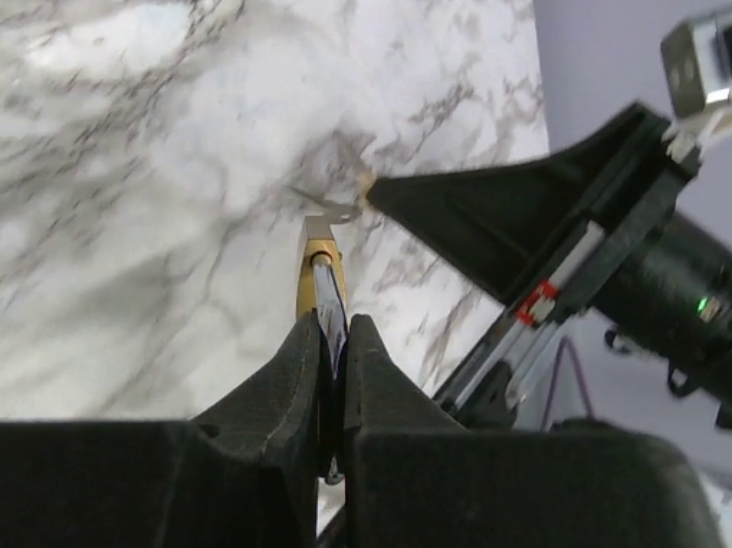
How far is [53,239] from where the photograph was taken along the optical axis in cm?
21.1

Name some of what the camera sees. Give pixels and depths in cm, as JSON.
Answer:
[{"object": "padlock", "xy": [322, 282], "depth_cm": 16.7}]

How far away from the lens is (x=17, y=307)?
203 millimetres

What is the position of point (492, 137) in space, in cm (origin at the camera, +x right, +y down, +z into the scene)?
(11.2, -12.1, 49.7)

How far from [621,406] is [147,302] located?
25.85 inches

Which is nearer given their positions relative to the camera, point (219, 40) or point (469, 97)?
point (219, 40)

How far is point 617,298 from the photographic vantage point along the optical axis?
0.23 meters

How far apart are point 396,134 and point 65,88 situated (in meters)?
0.22

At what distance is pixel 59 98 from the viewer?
0.21 m

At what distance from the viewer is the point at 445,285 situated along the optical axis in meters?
0.45

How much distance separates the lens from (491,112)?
1.611 ft

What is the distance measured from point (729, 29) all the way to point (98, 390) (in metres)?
0.29

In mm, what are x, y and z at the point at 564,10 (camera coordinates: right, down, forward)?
(200, -265, 556)

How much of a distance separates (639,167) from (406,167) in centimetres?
18.9

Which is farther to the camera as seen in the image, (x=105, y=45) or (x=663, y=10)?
(x=663, y=10)

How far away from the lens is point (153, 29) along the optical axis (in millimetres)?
235

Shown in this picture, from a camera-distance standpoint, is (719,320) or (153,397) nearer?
(719,320)

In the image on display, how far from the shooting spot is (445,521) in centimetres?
3.2
